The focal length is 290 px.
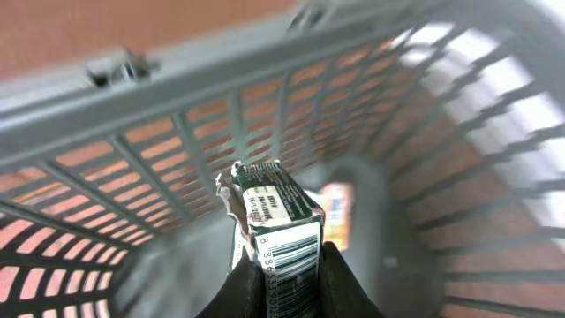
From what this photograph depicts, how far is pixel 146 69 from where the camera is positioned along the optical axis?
0.140 metres

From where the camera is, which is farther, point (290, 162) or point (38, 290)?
point (290, 162)

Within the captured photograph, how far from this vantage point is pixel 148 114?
16.0 centimetres

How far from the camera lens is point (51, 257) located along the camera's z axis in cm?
22.5

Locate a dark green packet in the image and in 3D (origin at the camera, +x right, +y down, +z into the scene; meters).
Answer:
(278, 212), at (-0.002, 0.015, 0.080)

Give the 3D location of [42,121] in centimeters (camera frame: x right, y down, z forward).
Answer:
(-11.3, -1.8, 13.3)

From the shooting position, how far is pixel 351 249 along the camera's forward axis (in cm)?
35.2

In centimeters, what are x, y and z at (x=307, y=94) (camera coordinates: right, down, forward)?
(1.8, -5.1, 22.2)

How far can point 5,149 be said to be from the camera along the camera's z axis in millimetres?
136

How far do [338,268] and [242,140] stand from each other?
17.3 cm

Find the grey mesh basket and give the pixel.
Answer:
(222, 71)

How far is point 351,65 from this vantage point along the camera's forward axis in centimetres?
21.9

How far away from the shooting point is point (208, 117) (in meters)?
0.188

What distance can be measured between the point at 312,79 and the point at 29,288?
26.0 centimetres

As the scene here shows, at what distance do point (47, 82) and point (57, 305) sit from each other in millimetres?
205

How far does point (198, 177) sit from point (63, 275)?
5.46 inches

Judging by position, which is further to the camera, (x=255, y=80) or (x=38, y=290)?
(x=38, y=290)

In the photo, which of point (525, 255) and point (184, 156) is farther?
point (525, 255)

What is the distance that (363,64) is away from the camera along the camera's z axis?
0.225 metres
